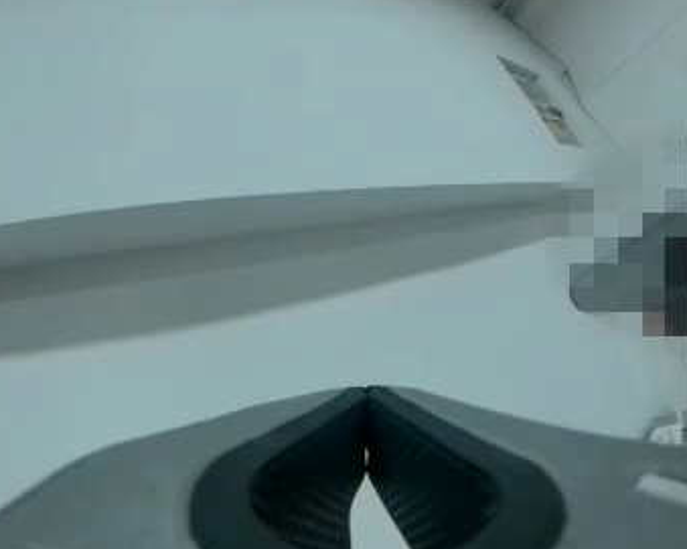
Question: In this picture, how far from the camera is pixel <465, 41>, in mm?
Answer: 907 millimeters.

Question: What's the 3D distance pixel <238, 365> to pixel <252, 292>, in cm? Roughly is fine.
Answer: 13 centimeters.

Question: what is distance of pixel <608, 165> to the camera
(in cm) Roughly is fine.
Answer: 110 centimeters.

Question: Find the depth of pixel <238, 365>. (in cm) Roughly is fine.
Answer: 50 centimeters.

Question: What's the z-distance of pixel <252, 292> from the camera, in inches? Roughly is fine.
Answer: 22 inches.

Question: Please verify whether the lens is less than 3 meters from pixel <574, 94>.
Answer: Yep.

